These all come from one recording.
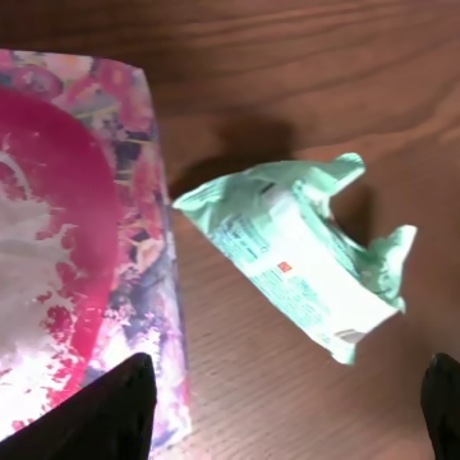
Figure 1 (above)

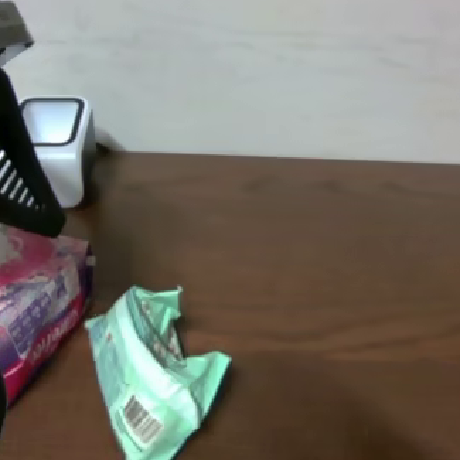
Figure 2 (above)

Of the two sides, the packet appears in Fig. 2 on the left.
